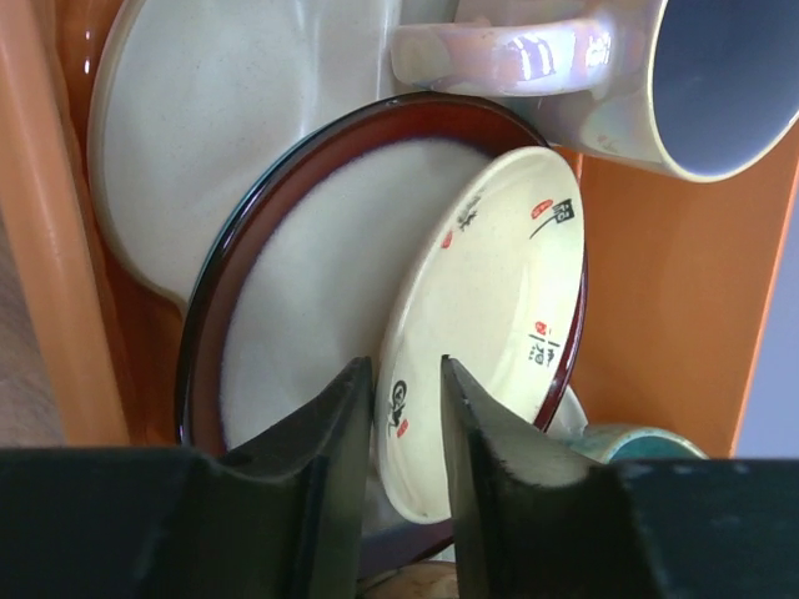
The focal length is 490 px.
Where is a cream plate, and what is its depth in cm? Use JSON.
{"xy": [487, 298], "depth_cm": 19.7}
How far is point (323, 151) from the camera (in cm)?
14.8
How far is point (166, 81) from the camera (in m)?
0.163
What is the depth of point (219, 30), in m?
0.172
